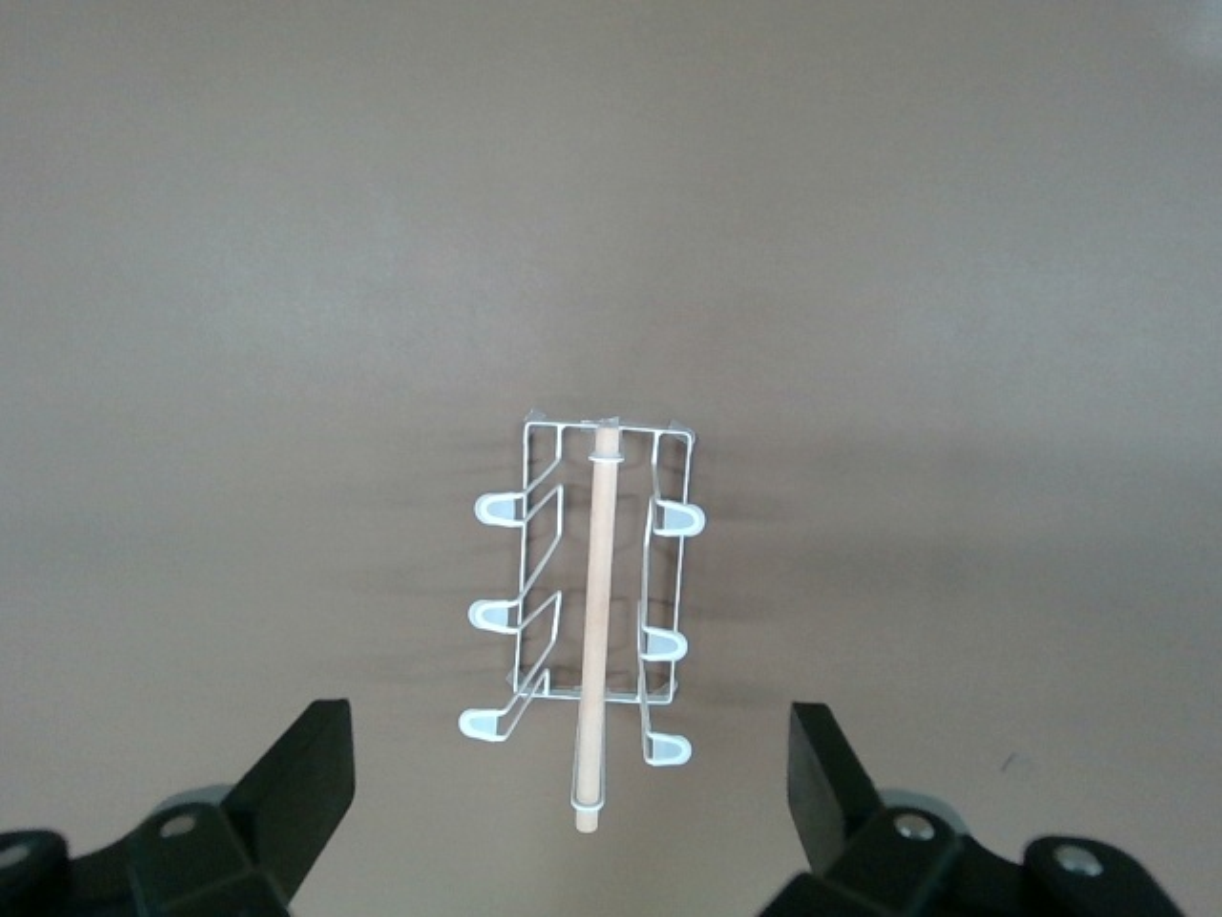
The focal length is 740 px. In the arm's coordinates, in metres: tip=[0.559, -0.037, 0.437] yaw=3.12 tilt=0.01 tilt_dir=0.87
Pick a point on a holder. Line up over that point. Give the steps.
Holder: at (663, 646)
Where the gripper would land: (602, 530)
Offset right in the image ≈ 0.036 m
Offset up in the image ≈ -0.077 m
Image right, in the arm's axes = (cos(yaw), sin(yaw)) = (cos(3.12), sin(3.12)) = (-1.000, 0.022)
Image up, in the arm's axes = (-sin(yaw), cos(yaw)) = (-0.022, -1.000)
Move = offset right × image right + offset up × image up = 0.036 × (-1.000, 0.022) + (-0.077) × (-0.022, -1.000) = (-0.034, 0.078) m
Target = tip + move = (0.559, -0.037) + (-0.034, 0.078) = (0.525, 0.041) m
Distance to move = √((-0.034)² + 0.078²) = 0.085 m
Lined up before moving (within 0.02 m)? 0.085 ≥ 0.02, so no
